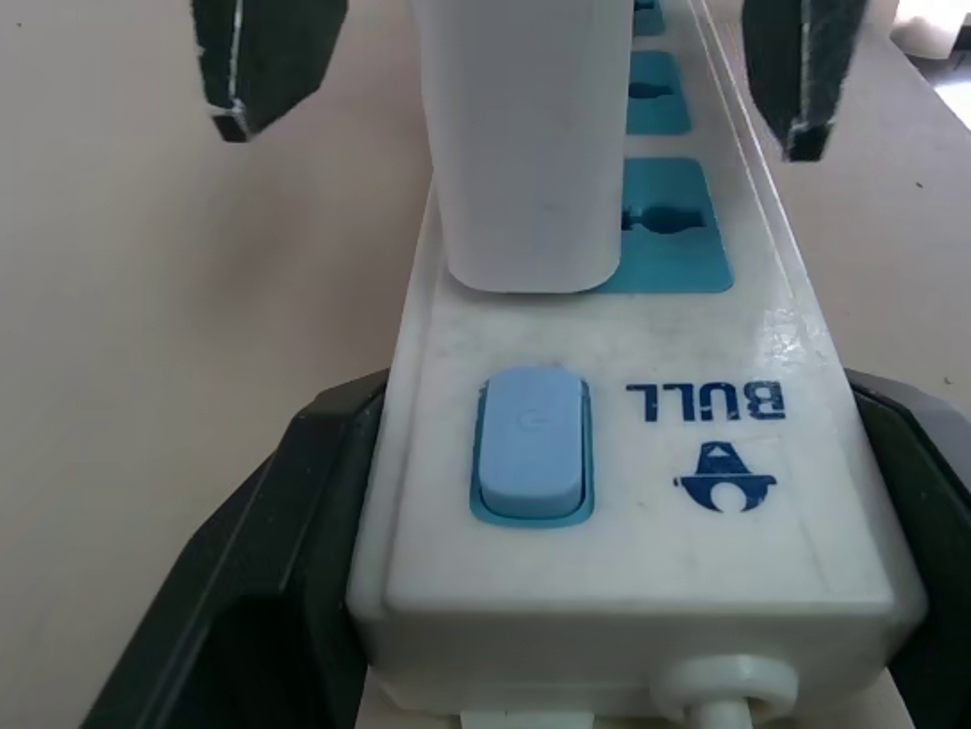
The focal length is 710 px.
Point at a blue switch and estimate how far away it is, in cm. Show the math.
Position in the image: (534, 440)
Edge pixels: (475, 446), (591, 446)
Size in the image = 591 - 475 = 116 px
Actual size: about 1.3 cm
Depth = focal length * actual size / size in the image = 710 * 1.3 / 116 = 8.0 cm
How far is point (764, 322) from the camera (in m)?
0.09
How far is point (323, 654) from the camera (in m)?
0.06
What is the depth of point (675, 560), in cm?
7.0
